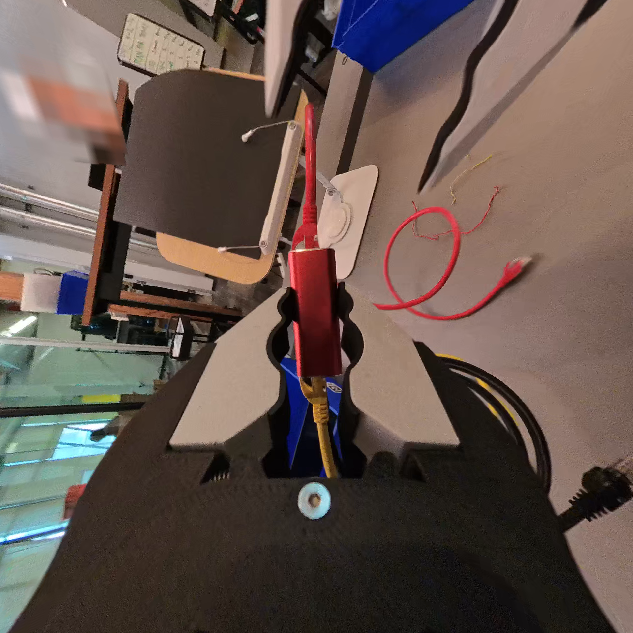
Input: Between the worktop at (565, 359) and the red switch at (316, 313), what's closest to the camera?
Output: The red switch.
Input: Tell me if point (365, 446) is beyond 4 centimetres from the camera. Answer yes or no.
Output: Yes.
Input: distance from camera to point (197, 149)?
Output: 18.9 inches.
